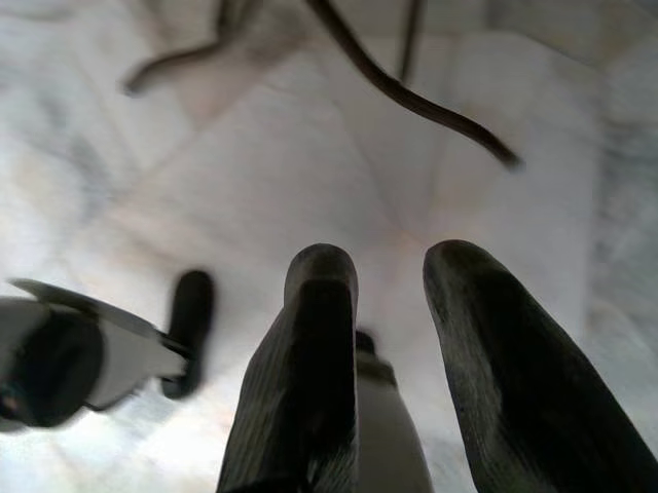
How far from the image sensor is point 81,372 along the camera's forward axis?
0.334 meters

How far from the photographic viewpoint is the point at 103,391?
1.223 feet

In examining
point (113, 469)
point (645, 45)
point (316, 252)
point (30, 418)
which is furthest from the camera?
point (645, 45)

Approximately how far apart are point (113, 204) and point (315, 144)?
1.097 feet

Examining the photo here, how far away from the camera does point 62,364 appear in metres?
0.314

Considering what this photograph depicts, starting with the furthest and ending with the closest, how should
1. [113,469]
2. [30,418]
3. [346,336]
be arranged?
1. [113,469]
2. [30,418]
3. [346,336]

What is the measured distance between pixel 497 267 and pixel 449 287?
1.0cm

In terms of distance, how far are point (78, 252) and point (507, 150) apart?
0.698m

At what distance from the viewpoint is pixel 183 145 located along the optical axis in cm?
65.8

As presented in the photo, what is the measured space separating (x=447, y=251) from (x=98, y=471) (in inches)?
29.42

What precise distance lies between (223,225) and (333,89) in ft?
0.902

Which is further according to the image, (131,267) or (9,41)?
(9,41)

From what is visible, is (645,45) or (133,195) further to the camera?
(645,45)

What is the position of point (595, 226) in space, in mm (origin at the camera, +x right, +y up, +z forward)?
(415, 26, 641)

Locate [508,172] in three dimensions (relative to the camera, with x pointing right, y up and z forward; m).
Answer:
(0.281, 0.112, 0.648)

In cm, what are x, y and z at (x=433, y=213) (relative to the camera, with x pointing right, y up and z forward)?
(16.1, 4.6, 64.1)

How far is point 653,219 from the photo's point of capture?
2.102ft

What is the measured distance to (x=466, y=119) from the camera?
65.5cm

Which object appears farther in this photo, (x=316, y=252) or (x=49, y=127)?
(x=49, y=127)

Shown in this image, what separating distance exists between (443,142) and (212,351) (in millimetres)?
484

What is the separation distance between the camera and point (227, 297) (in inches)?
25.17

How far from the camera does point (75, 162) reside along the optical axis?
665 millimetres

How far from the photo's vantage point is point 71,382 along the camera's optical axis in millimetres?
322
